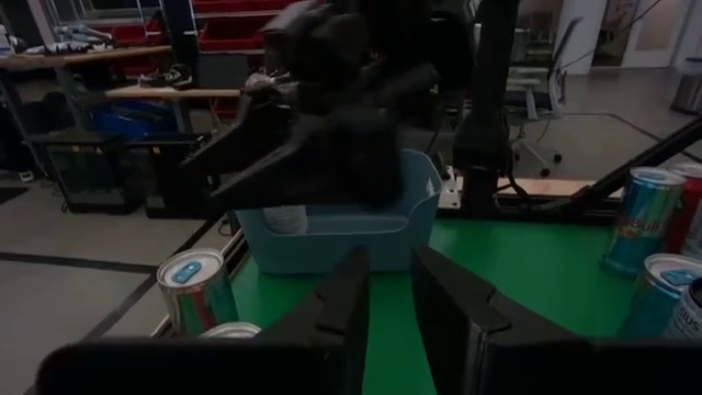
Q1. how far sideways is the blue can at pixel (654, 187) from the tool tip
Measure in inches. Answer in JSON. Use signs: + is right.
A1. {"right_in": 13.0}

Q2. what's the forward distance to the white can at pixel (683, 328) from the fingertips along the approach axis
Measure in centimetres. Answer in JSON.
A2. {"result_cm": 7.8}

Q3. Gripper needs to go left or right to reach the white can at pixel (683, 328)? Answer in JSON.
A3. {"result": "right"}

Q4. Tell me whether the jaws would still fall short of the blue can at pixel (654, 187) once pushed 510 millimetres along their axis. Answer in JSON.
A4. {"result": false}

